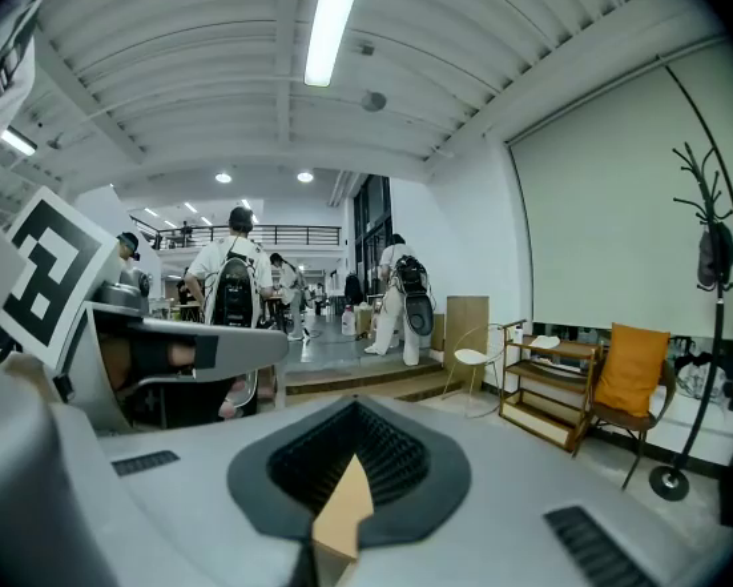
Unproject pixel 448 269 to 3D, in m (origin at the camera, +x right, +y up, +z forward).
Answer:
(1.029, 0.299, 2.425)

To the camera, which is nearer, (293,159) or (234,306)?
(234,306)

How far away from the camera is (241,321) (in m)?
1.134

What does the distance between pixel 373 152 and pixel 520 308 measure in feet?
7.949

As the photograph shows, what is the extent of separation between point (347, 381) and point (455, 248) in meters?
1.937

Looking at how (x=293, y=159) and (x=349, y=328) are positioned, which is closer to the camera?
(x=293, y=159)

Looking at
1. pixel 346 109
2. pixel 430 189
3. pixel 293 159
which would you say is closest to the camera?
pixel 346 109

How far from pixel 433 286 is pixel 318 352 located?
5.922 feet

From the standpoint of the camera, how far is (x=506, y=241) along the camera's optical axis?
1.666 meters

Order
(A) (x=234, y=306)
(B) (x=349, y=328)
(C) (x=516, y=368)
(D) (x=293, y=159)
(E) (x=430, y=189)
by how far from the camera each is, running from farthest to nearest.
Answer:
(B) (x=349, y=328) → (E) (x=430, y=189) → (D) (x=293, y=159) → (C) (x=516, y=368) → (A) (x=234, y=306)

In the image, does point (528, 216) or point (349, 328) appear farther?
point (349, 328)

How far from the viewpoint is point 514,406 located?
1278mm

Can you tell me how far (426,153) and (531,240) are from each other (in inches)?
69.80

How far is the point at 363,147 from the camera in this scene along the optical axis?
222.7 cm

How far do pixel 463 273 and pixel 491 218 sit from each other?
673 millimetres

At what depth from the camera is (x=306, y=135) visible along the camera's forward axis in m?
1.892

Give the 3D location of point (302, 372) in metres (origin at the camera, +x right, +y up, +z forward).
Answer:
(-0.697, -0.867, 2.069)

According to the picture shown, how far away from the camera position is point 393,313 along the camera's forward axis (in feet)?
7.579

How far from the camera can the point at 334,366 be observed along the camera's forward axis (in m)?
2.229

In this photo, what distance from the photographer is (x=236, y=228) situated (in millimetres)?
1245

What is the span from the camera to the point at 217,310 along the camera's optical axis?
3.420ft

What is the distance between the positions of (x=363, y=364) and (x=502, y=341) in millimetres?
1507

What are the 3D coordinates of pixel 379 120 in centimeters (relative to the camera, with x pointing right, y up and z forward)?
(16.6, 187.0, 179.7)
